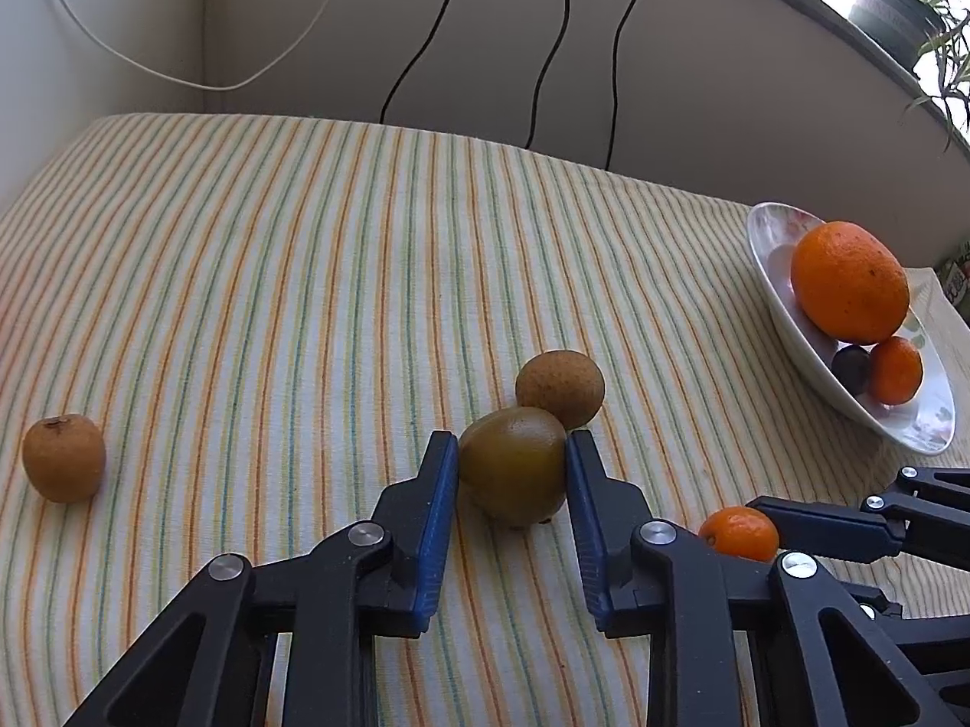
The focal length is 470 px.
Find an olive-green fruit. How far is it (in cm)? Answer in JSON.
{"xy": [510, 451], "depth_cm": 11.1}
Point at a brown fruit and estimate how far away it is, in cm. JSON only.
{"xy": [560, 383], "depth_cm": 13.5}
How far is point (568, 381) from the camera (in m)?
0.136
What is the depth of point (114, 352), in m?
0.113
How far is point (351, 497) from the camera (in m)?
0.115
